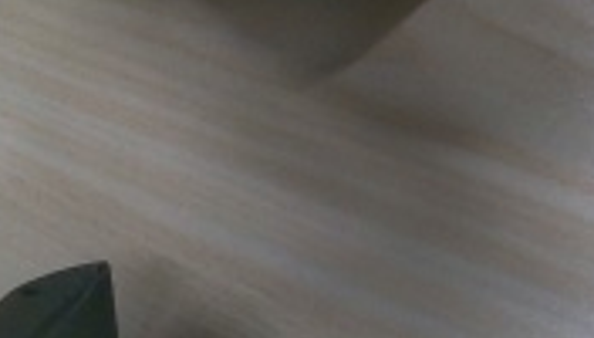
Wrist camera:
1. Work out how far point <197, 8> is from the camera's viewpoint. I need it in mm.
147 mm
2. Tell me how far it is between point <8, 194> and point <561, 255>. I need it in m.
0.090 m
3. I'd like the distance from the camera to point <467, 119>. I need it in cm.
12.8 cm
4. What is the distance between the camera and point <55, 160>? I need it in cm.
12.8 cm
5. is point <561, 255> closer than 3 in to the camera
No
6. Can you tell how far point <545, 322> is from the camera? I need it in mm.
105 mm
